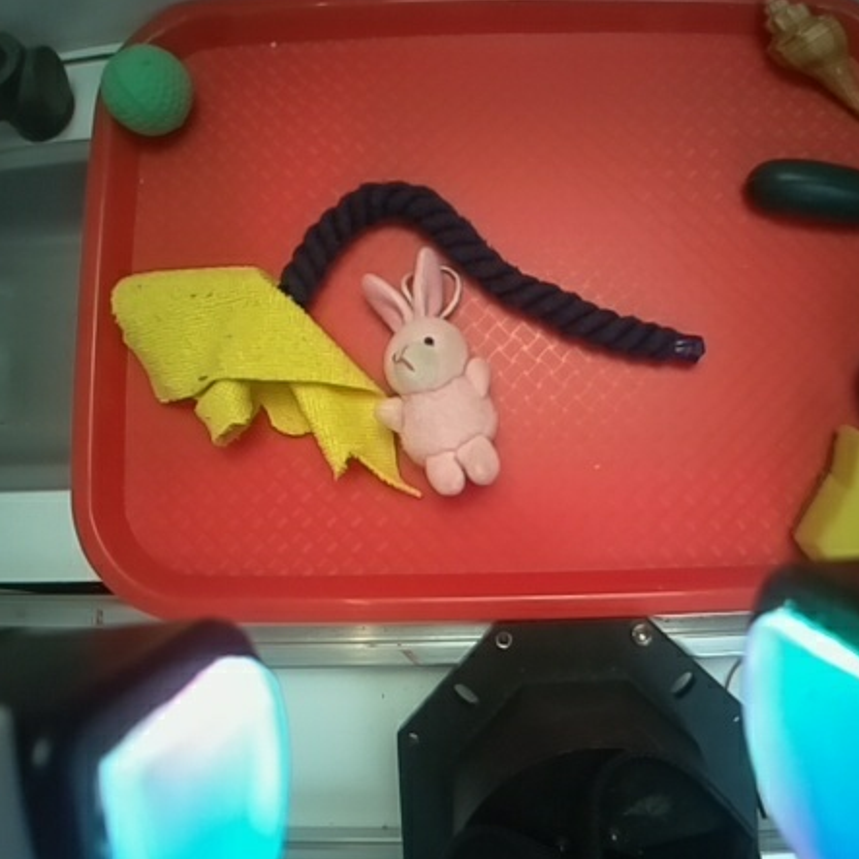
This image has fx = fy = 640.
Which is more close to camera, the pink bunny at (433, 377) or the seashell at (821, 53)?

The pink bunny.

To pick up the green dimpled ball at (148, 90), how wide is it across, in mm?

45 mm.

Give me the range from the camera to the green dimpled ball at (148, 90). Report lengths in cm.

29.3 cm.

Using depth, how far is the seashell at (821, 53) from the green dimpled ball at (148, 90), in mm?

335 mm.

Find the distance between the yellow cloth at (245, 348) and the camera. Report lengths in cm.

27.6 cm.

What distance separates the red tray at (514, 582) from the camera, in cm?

29.2 cm.

